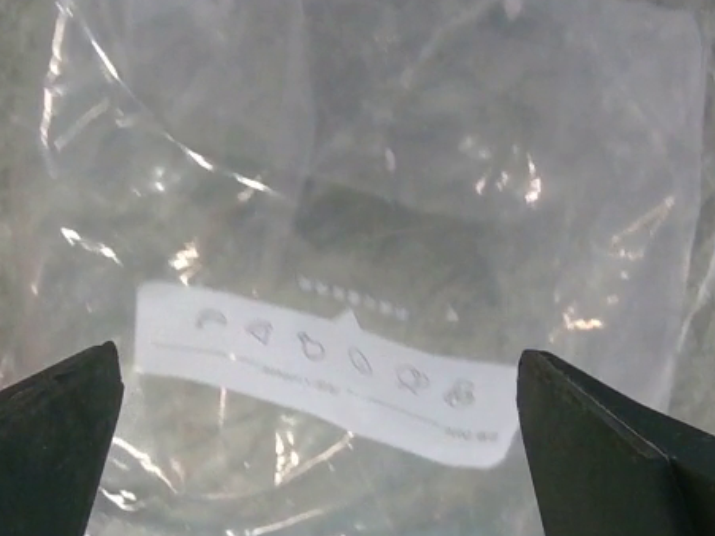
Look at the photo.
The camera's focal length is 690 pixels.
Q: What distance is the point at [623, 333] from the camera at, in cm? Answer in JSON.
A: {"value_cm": 28.9}
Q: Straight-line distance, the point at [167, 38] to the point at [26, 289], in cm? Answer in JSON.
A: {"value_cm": 11.1}
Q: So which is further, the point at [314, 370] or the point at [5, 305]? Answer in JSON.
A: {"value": "point at [5, 305]"}
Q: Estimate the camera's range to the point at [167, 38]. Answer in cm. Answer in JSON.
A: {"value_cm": 25.5}
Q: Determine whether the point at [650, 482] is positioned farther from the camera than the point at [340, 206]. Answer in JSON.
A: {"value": false}
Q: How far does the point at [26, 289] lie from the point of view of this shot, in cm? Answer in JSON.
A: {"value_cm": 26.5}
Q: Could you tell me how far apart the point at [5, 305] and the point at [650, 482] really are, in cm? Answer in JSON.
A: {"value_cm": 25.1}
